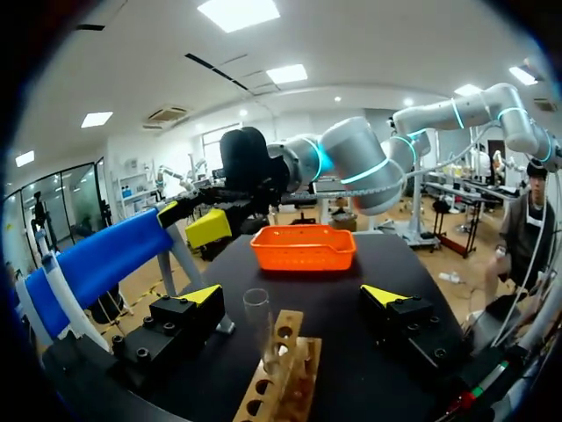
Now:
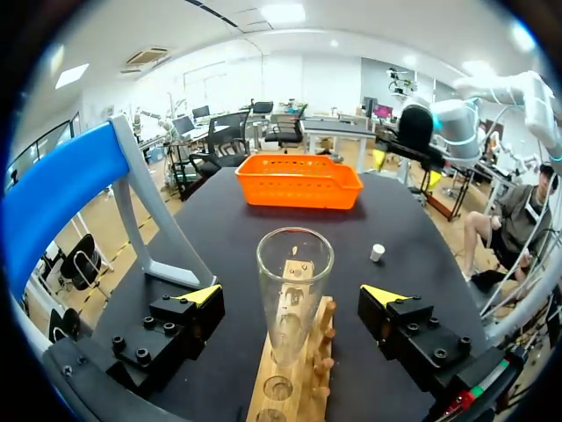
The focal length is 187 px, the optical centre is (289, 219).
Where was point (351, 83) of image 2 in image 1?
hidden
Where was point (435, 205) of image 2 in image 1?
[449, 245]
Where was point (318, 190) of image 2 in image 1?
[317, 256]
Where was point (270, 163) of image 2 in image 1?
[279, 234]
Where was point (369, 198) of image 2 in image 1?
[365, 257]
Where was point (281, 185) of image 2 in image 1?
[287, 253]
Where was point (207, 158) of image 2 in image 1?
hidden
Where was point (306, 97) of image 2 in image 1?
hidden
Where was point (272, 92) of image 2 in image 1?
hidden
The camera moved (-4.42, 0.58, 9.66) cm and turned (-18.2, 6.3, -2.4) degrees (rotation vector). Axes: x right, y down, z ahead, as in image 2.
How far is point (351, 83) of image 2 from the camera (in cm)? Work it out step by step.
Same point in image 1: hidden, so can't triangulate
Depth by eye: about 376.5 cm
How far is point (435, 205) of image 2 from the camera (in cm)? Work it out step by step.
Same point in image 1: (449, 245)
Lens distortion: too large to triangulate
Depth by eye: about 186.1 cm
